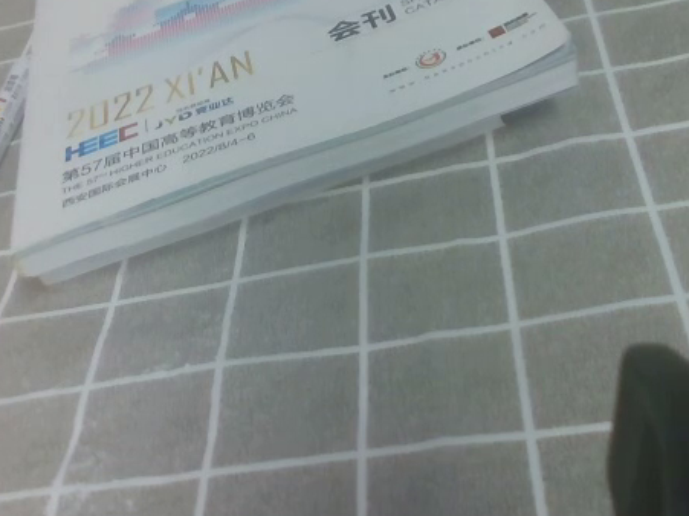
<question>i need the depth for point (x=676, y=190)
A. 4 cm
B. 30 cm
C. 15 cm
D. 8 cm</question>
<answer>B. 30 cm</answer>
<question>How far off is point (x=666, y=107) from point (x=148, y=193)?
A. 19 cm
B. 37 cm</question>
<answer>A. 19 cm</answer>
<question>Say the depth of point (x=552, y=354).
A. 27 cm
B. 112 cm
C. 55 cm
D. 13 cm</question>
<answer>A. 27 cm</answer>
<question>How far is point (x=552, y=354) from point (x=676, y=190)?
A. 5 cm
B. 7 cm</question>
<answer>B. 7 cm</answer>
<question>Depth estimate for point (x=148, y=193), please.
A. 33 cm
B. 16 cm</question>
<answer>A. 33 cm</answer>
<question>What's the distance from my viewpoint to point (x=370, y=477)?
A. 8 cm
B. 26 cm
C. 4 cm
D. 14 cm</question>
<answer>B. 26 cm</answer>
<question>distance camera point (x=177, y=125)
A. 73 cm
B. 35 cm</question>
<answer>B. 35 cm</answer>
